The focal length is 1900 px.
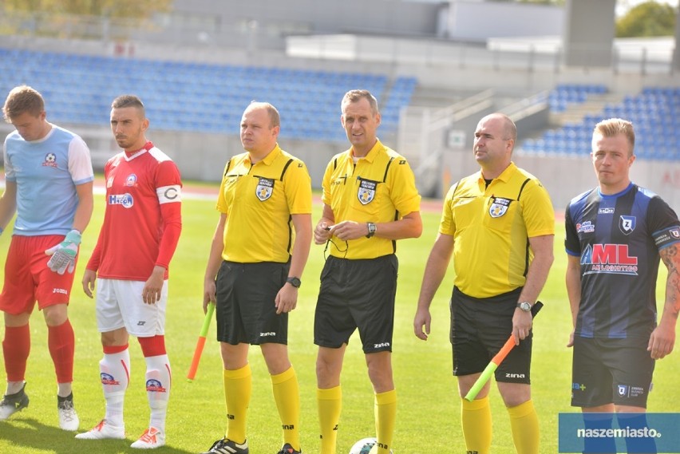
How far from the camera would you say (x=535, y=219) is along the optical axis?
1106cm

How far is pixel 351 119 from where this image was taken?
12.2 meters

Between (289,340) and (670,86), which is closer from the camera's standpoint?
(289,340)

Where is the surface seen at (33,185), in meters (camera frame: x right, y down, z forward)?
(-2.24, -0.30, 13.90)

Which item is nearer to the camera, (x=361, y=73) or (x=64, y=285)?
(x=64, y=285)

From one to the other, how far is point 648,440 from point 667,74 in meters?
62.6

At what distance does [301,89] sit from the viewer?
75813 mm

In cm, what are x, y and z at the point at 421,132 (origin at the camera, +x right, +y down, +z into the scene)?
(295, -342, 6892)

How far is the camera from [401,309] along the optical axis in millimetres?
25066

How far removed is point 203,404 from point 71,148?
2.76 m

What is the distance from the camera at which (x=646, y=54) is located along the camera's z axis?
73.1 metres

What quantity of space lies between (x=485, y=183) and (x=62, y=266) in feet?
11.5

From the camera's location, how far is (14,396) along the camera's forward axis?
565 inches

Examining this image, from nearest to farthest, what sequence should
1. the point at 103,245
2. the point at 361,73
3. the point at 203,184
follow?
1. the point at 103,245
2. the point at 203,184
3. the point at 361,73

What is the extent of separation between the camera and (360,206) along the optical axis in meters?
12.3

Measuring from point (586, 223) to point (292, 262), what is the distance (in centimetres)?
222

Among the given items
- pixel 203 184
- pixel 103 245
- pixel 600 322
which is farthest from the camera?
pixel 203 184

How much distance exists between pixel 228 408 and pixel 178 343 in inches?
283

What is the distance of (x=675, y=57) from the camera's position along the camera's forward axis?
6952 cm

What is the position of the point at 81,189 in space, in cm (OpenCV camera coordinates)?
(-190, -28, 1391)

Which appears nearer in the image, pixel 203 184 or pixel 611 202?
pixel 611 202

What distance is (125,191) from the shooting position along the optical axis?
517 inches

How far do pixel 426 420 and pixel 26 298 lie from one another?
11.1 feet
